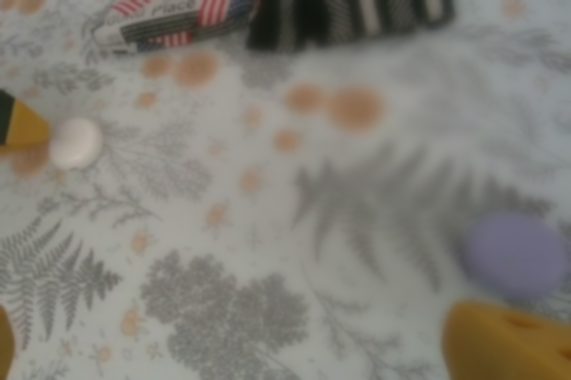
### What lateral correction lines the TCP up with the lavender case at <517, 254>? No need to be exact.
Right 0.16 m.

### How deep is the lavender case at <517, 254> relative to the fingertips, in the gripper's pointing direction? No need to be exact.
0.12 m.

